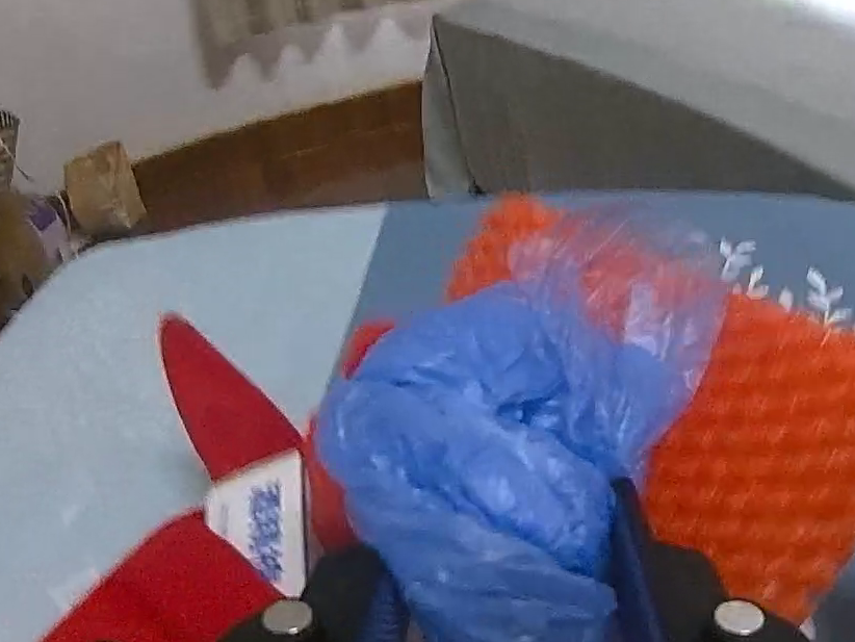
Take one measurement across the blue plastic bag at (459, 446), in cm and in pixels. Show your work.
Physical size ≈ 4.9 cm
Opposite edges: (323, 405), (612, 493)
Apparent size = √((612 - 323)² + (493 - 405)²) = 302 px
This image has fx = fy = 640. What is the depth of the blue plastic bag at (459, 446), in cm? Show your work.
Distance = focal length × physical size / apparent size = 640 × 4.9 / 302 = 10.4 cm
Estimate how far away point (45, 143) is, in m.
1.53
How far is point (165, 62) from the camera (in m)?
1.61
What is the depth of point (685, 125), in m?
0.77
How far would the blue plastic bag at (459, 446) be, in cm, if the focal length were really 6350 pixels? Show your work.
Distance = focal length × physical size / apparent size = 6350 × 4.9 / 302 = 103.0 cm
